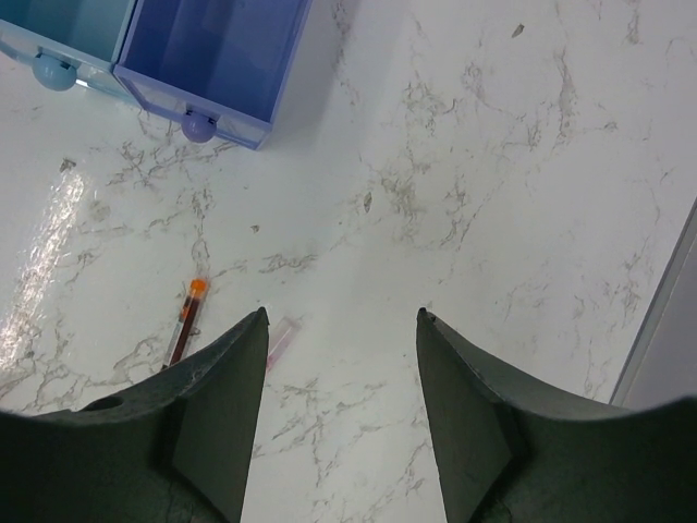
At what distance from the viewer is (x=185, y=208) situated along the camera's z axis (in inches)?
10.88

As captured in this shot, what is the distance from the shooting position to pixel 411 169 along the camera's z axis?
31.0 centimetres

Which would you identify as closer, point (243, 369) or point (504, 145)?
point (243, 369)

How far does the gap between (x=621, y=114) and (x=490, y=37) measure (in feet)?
0.437

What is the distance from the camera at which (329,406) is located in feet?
1.033

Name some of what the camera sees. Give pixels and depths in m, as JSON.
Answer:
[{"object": "purple-blue bin", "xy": [219, 49], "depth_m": 0.268}]

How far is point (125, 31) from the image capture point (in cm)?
19.5

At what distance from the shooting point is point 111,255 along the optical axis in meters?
0.269

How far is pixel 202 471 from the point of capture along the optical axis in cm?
8.1

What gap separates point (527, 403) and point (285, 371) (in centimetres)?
25.0

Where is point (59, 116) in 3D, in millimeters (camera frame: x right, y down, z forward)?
(-173, -88, 254)

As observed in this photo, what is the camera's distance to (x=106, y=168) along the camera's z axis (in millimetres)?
263

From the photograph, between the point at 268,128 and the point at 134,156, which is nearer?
the point at 268,128

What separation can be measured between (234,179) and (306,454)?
0.674ft

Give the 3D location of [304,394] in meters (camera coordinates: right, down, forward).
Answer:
(-0.031, 0.096, 0.309)

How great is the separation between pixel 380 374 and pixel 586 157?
24.2 cm

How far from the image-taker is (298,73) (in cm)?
28.5

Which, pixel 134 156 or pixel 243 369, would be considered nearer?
pixel 243 369
